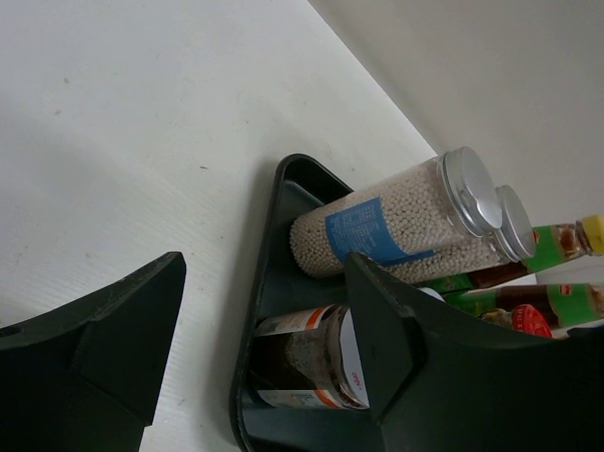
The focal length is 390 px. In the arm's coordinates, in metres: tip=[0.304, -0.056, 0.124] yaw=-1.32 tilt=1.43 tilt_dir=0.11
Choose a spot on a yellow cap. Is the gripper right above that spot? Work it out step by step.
Yellow cap: pixel (594, 224)
Where the gripper would land: (130, 313)
Offset right in the image ~ 0.278 m
Offset up in the image ~ 0.084 m
Image right, in the arm's axes = (cos(yaw), sin(yaw)) = (cos(-1.32), sin(-1.32)) = (0.248, -0.969)
Image up, in the arm's axes = (-sin(yaw), cos(yaw)) = (0.969, 0.248)
Move = offset right * image right + offset up * image up = 0.278 * (0.248, -0.969) + 0.084 * (0.969, 0.248) = (0.150, -0.249) m
Target = tip + move = (0.304, -0.056) + (0.150, -0.249) = (0.454, -0.305) m
Length of the move = sqrt(0.150**2 + (-0.249)**2) = 0.291 m
Lined up (within 0.02 m)? 0.291 >= 0.02, so no
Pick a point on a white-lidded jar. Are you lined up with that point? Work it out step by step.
White-lidded jar: pixel (438, 204)
Where the gripper would land: (130, 313)
Offset right in the image ~ 0.124 m
Offset up in the image ~ 0.064 m
Image right, in the arm's axes = (cos(yaw), sin(yaw)) = (cos(-1.32), sin(-1.32)) = (0.248, -0.969)
Image up, in the arm's axes = (-sin(yaw), cos(yaw)) = (0.969, 0.248)
Move = offset right * image right + offset up * image up = 0.124 * (0.248, -0.969) + 0.064 * (0.969, 0.248) = (0.093, -0.104) m
Target = tip + move = (0.304, -0.056) + (0.093, -0.104) = (0.397, -0.160) m
Length of the move = sqrt(0.093**2 + (-0.104)**2) = 0.140 m
Lined up (within 0.02 m)? 0.140 >= 0.02, so no
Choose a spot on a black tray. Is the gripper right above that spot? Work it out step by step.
Black tray: pixel (305, 186)
Where the gripper would land: (130, 313)
Offset right in the image ~ 0.140 m
Offset up in the image ~ 0.141 m
Image right, in the arm's axes = (cos(yaw), sin(yaw)) = (cos(-1.32), sin(-1.32)) = (0.248, -0.969)
Image up, in the arm's axes = (-sin(yaw), cos(yaw)) = (0.969, 0.248)
Move = offset right * image right + offset up * image up = 0.140 * (0.248, -0.969) + 0.141 * (0.969, 0.248) = (0.171, -0.101) m
Target = tip + move = (0.304, -0.056) + (0.171, -0.101) = (0.475, -0.157) m
Length of the move = sqrt(0.171**2 + (-0.101)**2) = 0.199 m
Lined up (within 0.02 m)? 0.199 >= 0.02, so no
